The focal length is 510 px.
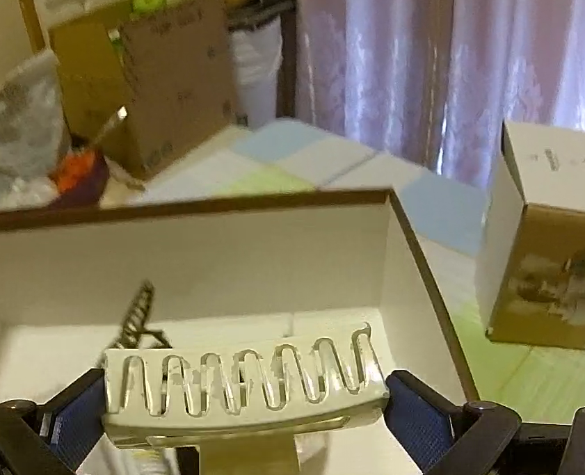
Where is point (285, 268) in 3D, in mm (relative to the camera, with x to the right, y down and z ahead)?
(-5, 23, 391)

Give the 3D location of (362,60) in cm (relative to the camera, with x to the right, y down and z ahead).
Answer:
(22.1, -54.5, 154.6)

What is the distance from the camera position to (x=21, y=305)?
0.405 meters

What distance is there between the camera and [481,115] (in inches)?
55.78

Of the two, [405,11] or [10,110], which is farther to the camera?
[405,11]

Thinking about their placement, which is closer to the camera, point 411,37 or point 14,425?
point 14,425

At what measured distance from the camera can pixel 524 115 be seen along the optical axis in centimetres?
132.3

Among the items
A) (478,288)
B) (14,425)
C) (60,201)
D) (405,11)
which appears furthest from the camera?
(405,11)

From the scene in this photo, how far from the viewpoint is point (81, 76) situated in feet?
3.803

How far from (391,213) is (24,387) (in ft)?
1.047

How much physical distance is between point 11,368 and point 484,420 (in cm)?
41.3

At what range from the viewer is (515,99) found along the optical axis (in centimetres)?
131.8

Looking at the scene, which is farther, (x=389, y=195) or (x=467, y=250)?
(x=467, y=250)

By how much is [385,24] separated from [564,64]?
1.744 ft

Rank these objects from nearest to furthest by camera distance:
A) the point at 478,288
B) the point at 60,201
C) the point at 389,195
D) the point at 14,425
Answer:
1. the point at 14,425
2. the point at 389,195
3. the point at 478,288
4. the point at 60,201

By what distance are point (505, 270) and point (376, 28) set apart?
1.275 m

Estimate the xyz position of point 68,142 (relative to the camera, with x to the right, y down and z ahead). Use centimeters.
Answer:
(-53.9, -23.3, 117.1)

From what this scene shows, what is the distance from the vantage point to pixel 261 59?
60.30 inches

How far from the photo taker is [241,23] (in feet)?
4.705

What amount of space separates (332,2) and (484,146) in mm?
637

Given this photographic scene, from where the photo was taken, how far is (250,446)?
11.9cm

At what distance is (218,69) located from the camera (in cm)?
137.8

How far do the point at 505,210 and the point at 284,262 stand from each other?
0.564ft
